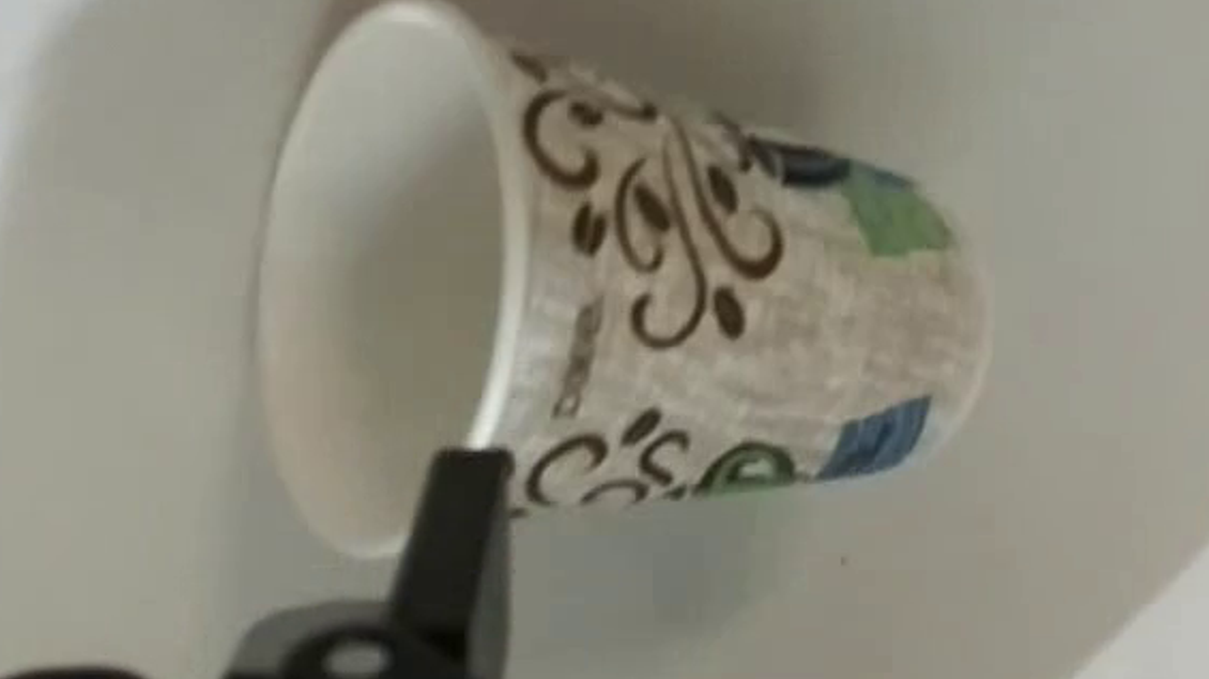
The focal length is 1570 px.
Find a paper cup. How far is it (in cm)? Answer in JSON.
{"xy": [604, 285], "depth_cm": 22.7}
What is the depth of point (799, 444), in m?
0.272
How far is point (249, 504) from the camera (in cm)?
30.6
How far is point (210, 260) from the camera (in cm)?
28.8
